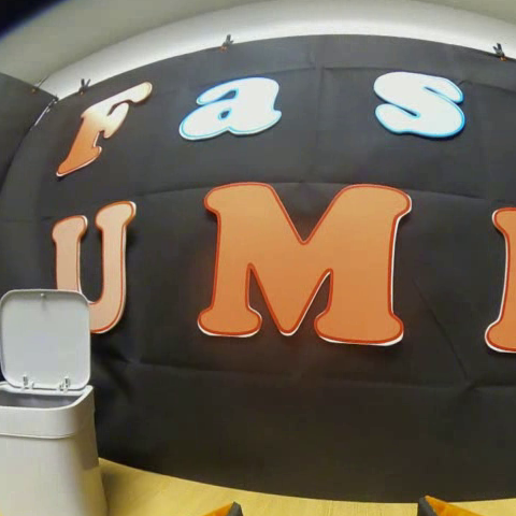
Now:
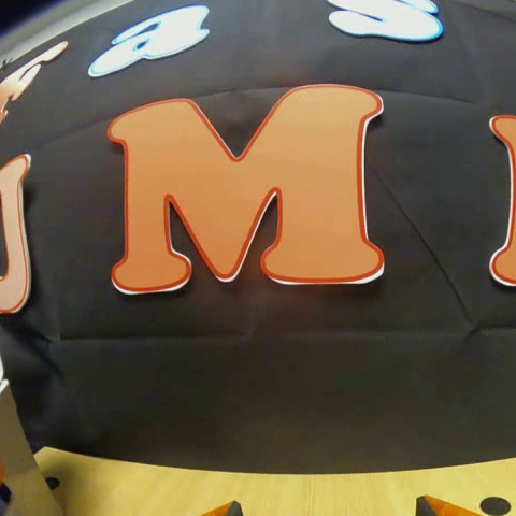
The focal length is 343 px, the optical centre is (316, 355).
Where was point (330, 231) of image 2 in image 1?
[366, 305]
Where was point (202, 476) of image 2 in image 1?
[233, 494]
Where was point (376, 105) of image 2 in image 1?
[406, 205]
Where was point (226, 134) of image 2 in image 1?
[296, 220]
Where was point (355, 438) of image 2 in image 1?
[370, 470]
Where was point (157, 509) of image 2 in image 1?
[192, 515]
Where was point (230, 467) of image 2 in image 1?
[260, 488]
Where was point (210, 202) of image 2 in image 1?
[281, 273]
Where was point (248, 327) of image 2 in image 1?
[298, 372]
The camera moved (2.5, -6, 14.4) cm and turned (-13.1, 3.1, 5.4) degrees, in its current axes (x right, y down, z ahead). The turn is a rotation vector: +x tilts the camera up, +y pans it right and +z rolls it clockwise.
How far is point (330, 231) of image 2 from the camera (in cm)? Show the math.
In image 1: (366, 305)
Lens distortion: too large to triangulate
Estimated depth ≈ 41.5 cm
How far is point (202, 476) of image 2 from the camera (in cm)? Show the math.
In image 1: (233, 494)
Lens distortion: too large to triangulate
Estimated depth ≈ 59.7 cm
